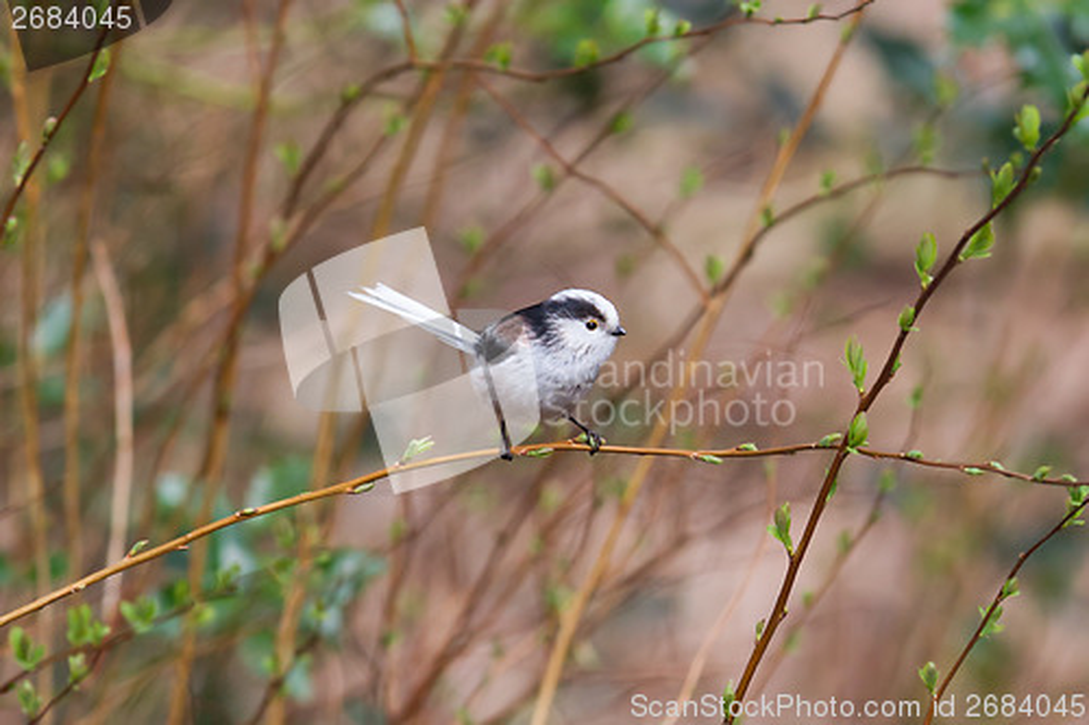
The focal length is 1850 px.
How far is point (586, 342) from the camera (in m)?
0.871
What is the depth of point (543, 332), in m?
0.877
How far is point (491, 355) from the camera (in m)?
0.880
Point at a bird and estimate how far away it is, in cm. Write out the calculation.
Pixel: (525, 351)
Edges: (349, 295), (600, 369)
Size in pixels = sqrt((600 - 349)**2 + (369 - 295)**2) = 262 px
True size ~ 12.3 cm
Depth = focal length * true size / size in pixels = 1850 * 12.3 / 262 = 86.9 cm
